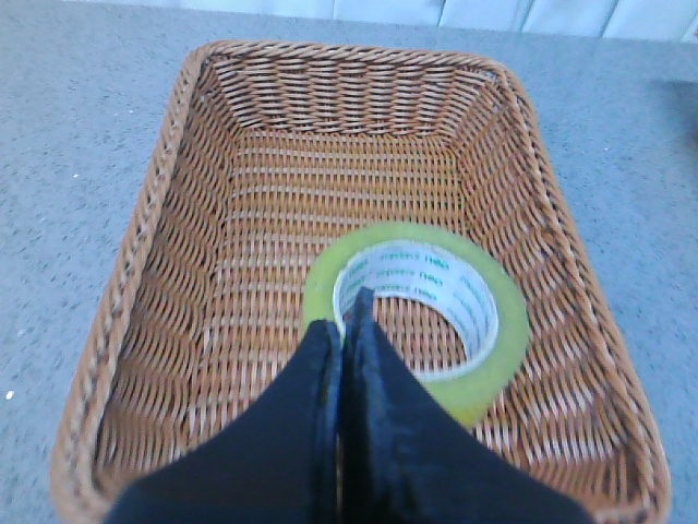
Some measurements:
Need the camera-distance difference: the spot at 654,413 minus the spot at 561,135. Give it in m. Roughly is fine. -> -0.17 meters
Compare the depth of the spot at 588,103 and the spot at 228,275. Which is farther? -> The spot at 588,103
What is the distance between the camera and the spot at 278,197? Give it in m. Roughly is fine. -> 0.38 meters
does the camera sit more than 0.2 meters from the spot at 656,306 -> Yes
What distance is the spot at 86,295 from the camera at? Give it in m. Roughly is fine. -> 0.32 meters
